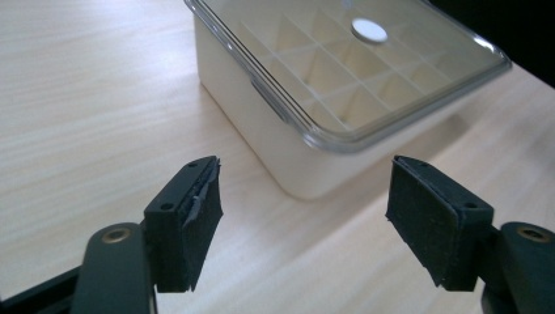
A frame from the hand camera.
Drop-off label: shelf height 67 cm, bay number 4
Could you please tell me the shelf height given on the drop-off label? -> 67 cm
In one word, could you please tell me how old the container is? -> Unknown
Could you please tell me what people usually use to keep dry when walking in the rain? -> An umbrella or a raincoat
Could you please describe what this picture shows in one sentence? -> A robot gripper's two dark jaws are open in front of a cream-coloured container with a clear lid and a grid of compartments, resting on a light wood-grain surface.
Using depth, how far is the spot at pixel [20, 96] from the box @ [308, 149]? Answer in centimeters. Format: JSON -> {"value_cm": 25}
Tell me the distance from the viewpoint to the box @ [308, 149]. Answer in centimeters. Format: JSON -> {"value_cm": 18}
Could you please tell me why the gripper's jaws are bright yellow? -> They aren't yellow; they're dark or black.
